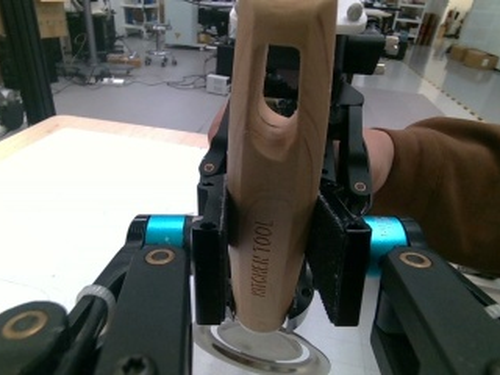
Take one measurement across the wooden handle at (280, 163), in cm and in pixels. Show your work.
True size ≈ 2.3 cm
Edge pixels: (228, 160), (320, 167)
Size in pixels = √((320 − 228)² + (167 − 160)²) = 92 px
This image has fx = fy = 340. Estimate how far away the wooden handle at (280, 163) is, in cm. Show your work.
Depth = focal length × true size ÷ size in pixels = 340 × 2.3 ÷ 92 = 8.5 cm
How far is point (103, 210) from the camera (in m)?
0.399
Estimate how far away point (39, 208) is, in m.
0.393
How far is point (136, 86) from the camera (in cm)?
318.8
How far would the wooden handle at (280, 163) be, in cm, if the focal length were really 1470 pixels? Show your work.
Depth = focal length × true size ÷ size in pixels = 1470 × 2.3 ÷ 92 = 36.7 cm
